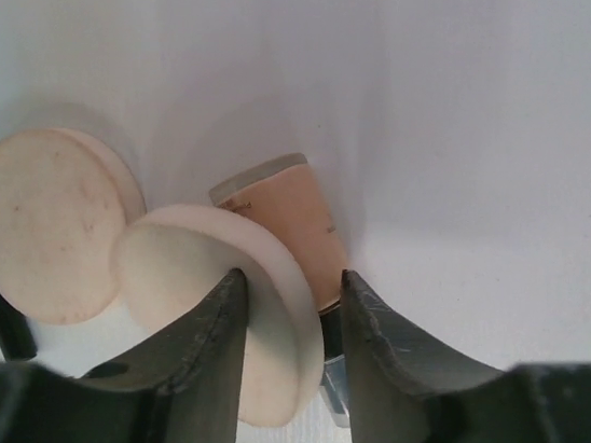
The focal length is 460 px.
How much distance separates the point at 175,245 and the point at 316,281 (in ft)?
0.15

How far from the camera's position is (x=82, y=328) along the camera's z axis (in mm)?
223

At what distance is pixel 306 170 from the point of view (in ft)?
0.50

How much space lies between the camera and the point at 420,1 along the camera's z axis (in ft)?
0.50

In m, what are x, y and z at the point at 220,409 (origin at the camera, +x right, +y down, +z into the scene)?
(-0.016, 0.039, 0.096)

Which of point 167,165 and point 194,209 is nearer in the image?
point 194,209

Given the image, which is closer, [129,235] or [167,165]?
[129,235]

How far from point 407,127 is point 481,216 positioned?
0.04 meters

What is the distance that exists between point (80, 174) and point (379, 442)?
6.50 inches

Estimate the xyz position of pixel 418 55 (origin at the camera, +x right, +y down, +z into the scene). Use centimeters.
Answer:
(4.2, -5.6, 15.7)

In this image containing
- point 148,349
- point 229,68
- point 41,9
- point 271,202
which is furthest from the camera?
point 41,9

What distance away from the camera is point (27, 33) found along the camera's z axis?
0.670 feet

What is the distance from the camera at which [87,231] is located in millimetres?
197

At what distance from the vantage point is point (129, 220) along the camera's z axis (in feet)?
0.64

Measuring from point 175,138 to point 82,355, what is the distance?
0.391 ft

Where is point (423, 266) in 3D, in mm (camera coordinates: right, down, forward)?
(46, 16, 168)

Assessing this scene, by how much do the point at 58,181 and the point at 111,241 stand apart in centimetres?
3.5

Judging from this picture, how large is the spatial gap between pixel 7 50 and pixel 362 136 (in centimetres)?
16.7

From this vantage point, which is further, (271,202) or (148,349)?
(271,202)

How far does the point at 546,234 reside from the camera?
15.3cm

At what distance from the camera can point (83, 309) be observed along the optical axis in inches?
8.12

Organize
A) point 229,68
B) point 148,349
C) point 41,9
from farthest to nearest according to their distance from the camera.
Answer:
point 41,9 > point 229,68 > point 148,349

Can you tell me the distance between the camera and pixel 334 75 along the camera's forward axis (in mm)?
166
